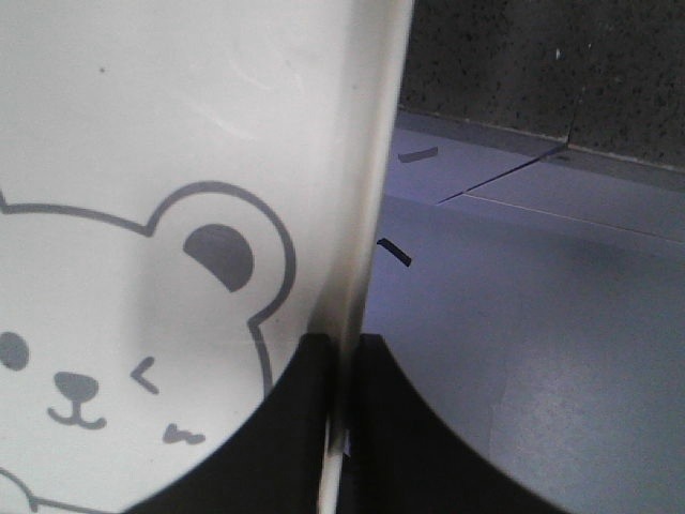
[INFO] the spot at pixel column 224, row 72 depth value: 4.8 inches
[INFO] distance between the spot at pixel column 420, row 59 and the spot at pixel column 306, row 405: 7.4 inches
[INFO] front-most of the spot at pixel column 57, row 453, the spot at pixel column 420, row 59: The spot at pixel column 57, row 453
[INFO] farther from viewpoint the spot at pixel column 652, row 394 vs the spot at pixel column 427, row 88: The spot at pixel column 652, row 394
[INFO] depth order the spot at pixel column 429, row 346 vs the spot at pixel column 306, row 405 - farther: The spot at pixel column 429, row 346
